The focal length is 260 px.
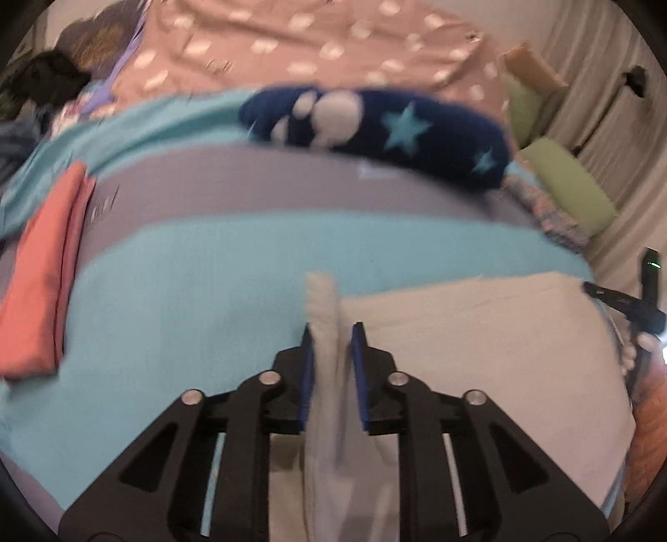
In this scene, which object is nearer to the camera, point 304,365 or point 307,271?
point 304,365

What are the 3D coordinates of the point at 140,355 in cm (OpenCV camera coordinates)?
(-10.6, 5.0, 10.5)

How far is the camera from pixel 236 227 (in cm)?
16.6

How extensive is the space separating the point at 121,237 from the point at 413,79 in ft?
2.776

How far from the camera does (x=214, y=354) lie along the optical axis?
115 millimetres

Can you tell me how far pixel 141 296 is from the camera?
12.4 centimetres

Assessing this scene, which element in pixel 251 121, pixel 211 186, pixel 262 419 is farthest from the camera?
pixel 251 121

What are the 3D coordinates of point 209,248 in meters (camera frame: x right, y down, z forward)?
(-0.080, -0.010, 0.151)

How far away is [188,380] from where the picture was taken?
0.104m

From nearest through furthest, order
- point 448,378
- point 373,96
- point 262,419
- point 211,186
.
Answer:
point 262,419, point 448,378, point 211,186, point 373,96

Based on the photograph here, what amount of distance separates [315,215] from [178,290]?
0.109 m

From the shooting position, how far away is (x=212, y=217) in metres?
0.168

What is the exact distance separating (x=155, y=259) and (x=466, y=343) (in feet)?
0.680

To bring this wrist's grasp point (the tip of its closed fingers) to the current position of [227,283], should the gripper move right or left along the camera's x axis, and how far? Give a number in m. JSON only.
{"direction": "left", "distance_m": 0.061}

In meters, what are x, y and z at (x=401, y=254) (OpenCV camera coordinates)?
(0.048, -0.007, 0.180)

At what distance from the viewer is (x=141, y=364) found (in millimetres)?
102

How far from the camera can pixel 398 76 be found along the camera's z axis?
602 millimetres

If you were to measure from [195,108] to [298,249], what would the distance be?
1.196ft

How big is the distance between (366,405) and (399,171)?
247mm

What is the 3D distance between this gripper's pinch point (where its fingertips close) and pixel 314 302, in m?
0.018

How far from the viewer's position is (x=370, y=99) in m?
0.241

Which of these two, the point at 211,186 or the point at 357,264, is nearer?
the point at 357,264

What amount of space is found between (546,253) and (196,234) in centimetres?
38.5

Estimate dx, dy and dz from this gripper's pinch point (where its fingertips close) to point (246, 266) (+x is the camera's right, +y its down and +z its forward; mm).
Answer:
(-52, -34, 19)

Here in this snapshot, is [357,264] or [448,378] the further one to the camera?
[357,264]

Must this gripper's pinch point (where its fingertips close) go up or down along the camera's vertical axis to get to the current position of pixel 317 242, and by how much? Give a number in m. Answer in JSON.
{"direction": "up", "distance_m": 0.050}

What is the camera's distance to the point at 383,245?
182mm
